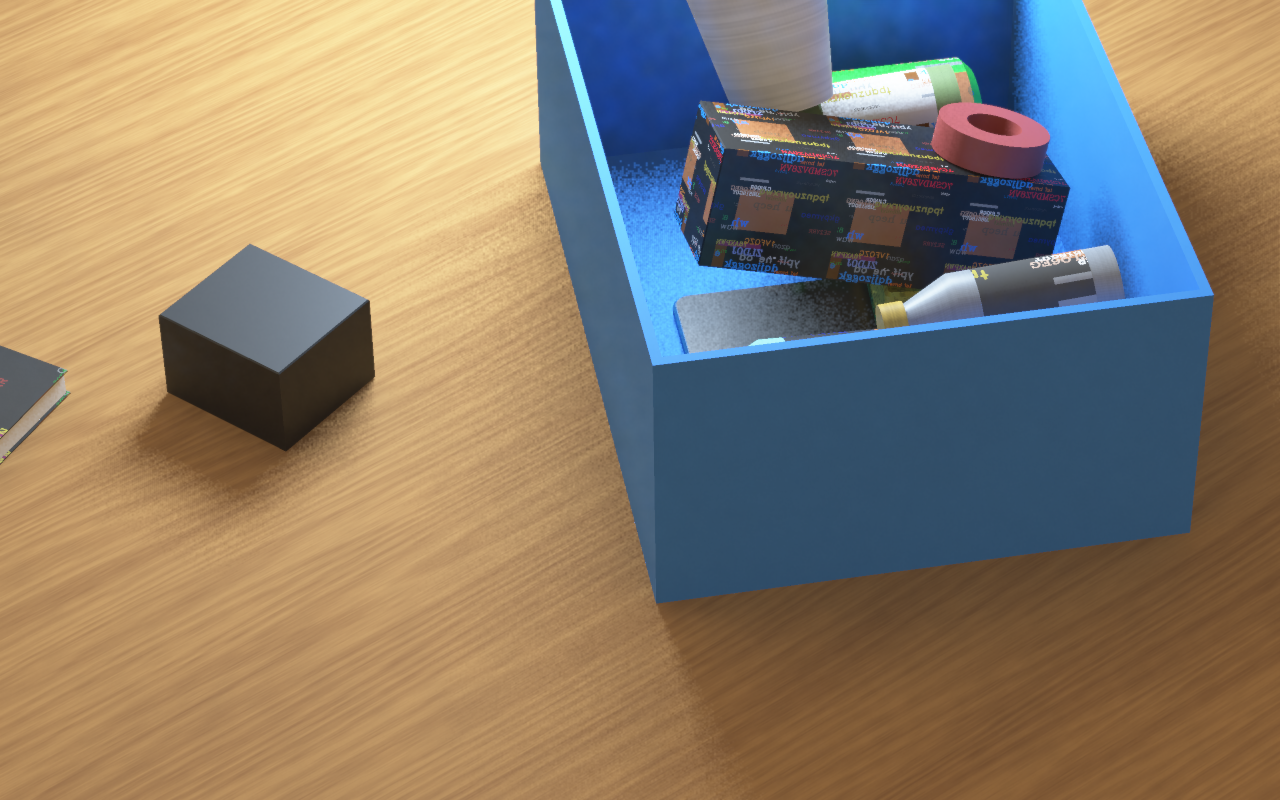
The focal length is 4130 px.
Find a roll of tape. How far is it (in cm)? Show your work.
Position in the image: (990, 140)
Endpoints: (935, 126), (1045, 154)
Size in pixels = √((1045 - 935)² + (154 - 126)²) = 114 px
Physical size ≈ 6.3 cm
Depth = focal length × physical size / size in pixels = 4130 × 6.3 / 114 = 228.2 cm
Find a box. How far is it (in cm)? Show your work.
Position in the image: (267, 346)
Endpoints: (177, 300), (357, 390)
Size in pixels = √((357 - 177)² + (390 - 300)²) = 201 px
Physical size ≈ 11.6 cm
Depth = focal length × physical size / size in pixels = 4130 × 11.6 / 201 = 238.3 cm
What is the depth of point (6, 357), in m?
2.38
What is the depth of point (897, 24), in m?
2.52
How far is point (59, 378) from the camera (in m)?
2.37
